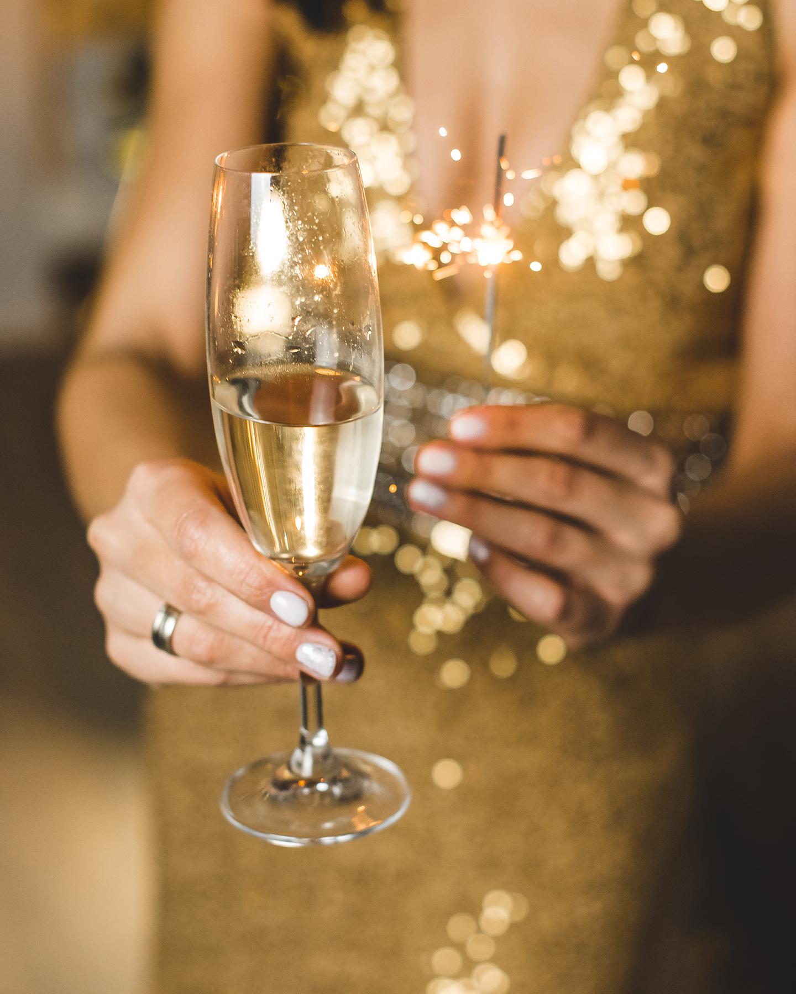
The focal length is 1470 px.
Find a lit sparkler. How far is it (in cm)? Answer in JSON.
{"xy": [472, 241], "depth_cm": 47.4}
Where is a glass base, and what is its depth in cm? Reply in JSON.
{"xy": [317, 798], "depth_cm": 50.0}
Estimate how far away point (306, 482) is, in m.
0.456
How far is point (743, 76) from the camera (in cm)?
67.2
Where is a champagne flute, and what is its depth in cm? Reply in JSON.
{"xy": [297, 437], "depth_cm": 45.0}
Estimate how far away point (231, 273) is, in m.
0.444
